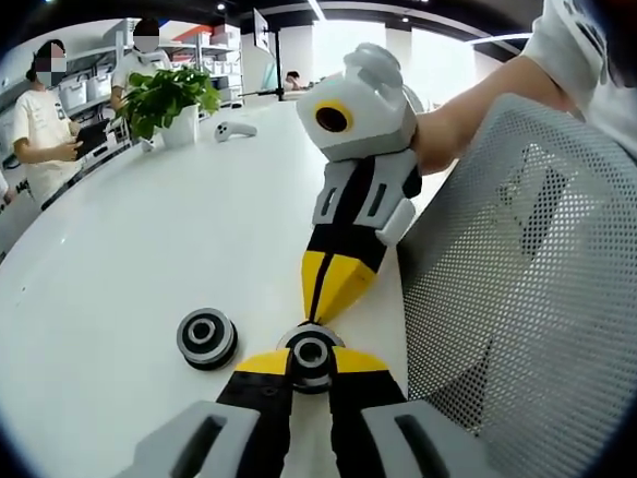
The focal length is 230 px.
Query: Tell me the depth offset from the dark disc at (x=206, y=337) to the surface at (x=137, y=214). Measure in meters. Reply in plain English.
Result: Depth difference is 0.166 m.
Query: Which is farther out, the surface at (x=182, y=347) or the white controller at (x=235, y=128)? Reply in plain English.
Result: I think the white controller at (x=235, y=128).
Query: Which is the closer of the two, the surface at (x=183, y=147) or the surface at (x=257, y=299)? Reply in plain English.
Result: The surface at (x=257, y=299) is closest.
Query: nearer the camera? the surface at (x=297, y=204) or the surface at (x=140, y=291)
Reply in plain English.
Result: The surface at (x=140, y=291) is closer.
Query: Estimate how far from the lens the surface at (x=353, y=141) is. Measure in meters. Reply in plain English.
Result: It's about 0.157 m away.
Query: Q: distance between the white controller at (x=235, y=128) and the surface at (x=353, y=141) (meters)? Reply in plain English.
Result: Around 0.564 m, point to point.
